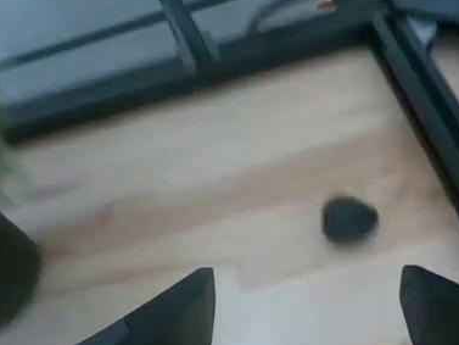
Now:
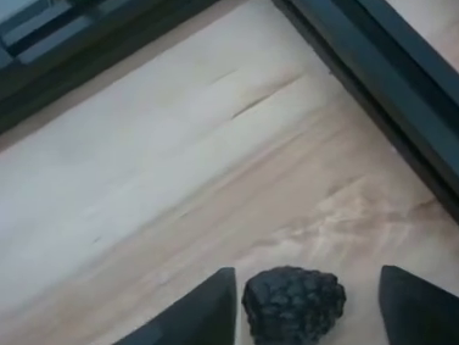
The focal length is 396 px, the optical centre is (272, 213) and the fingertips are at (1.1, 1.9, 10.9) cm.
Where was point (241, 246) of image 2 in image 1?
[323, 188]
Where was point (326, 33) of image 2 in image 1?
[406, 87]
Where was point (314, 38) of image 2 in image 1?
[395, 87]
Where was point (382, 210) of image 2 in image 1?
[411, 188]
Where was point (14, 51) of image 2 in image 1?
[223, 55]
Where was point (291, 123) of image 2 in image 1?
[368, 130]
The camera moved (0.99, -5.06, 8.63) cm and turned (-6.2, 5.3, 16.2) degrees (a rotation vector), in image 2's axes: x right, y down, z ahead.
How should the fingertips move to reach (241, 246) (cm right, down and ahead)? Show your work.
Same point in image 1: (323, 188)
Lens distortion: small
Without the rotation = (323, 188) rotated by (6.2, -5.3, -16.2) degrees = (272, 137)
Disparity in y = 137 − 246 = -109 px
Pixels from centre = 137 − 213 = -76 px
Depth = (focal length × move down − pixels from centre × move ahead) ÷ disparity = (396 × (-5.06) − (-76) × 8.63) ÷ (-109) = (-2003.76 − (-655.88)) ÷ (-109) = -1347.88 ÷ (-109) = 12.4 cm
Right of the camera = (x − centre x) × depth ÷ focal length = (241 − 272) × 12.4 ÷ 396 = -1.0 cm
Down from the camera = (y − centre y) × depth ÷ focal length = (246 − 213) × 12.4 ÷ 396 = 1.0 cm
From the fingertips = (right, down, depth) − fingertips = (-1.0, 1.0, 12.4) − (1.1, 1.9, 10.9) = (-2.1, -0.9, 1.5) cm
Between the fingers? no
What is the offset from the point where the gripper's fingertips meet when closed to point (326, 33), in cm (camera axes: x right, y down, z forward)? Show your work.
Same point in image 1: (406, 87)
Lens distortion: small
Without the rotation = (406, 87) rotated by (6.2, -5.3, -16.2) degrees = (325, 13)
Disparity in y = 13 − 33 = -20 px
Pixels from centre = 13 − 213 = -200 px
Depth = (focal length × move down − pixels from centre × move ahead) ÷ disparity = (396 × (-5.06) − (-200) × 8.63) ÷ (-20) = (-2003.76 − (-1726)) ÷ (-20) = -277.76 ÷ (-20) = 13.9 cm
Right of the camera = (x − centre x) × depth ÷ focal length = (326 − 272) × 13.9 ÷ 396 = 1.9 cm
Down from the camera = (y − centre y) × depth ÷ focal length = (33 − 213) × 13.9 ÷ 396 = -6.3 cm
From the fingertips = (right, down, depth) − fingertips = (1.9, -6.3, 13.9) − (1.1, 1.9, 10.9) = (0.8, -8.2, 3.0) cm
Between the fingers? no
